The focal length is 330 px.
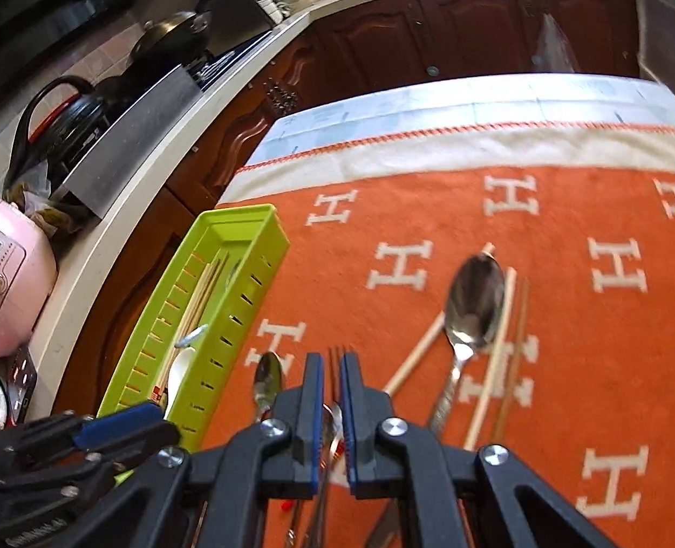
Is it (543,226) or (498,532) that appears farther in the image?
(543,226)

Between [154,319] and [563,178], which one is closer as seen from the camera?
[563,178]

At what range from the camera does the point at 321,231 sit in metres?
0.315

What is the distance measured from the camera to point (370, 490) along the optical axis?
0.066 metres

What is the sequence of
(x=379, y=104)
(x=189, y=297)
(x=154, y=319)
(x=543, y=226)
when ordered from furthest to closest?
(x=379, y=104), (x=189, y=297), (x=154, y=319), (x=543, y=226)

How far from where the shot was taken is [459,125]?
326 millimetres

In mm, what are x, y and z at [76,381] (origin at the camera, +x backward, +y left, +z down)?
(-322, 349, 143)

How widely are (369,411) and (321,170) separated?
33.2 centimetres

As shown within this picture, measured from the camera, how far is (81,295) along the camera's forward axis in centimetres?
32.9

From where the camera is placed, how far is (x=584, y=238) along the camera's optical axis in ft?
0.641

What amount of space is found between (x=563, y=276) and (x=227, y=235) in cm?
33.4

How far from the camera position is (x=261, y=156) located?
47.7 cm

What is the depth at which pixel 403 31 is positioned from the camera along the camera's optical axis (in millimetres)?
818

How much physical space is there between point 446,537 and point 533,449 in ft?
0.483

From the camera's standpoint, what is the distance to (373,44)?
0.886 metres

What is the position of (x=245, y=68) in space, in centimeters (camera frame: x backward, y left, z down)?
(-59.5, 19.5, -44.5)

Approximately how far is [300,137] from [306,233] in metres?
0.212

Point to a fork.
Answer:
(338, 358)
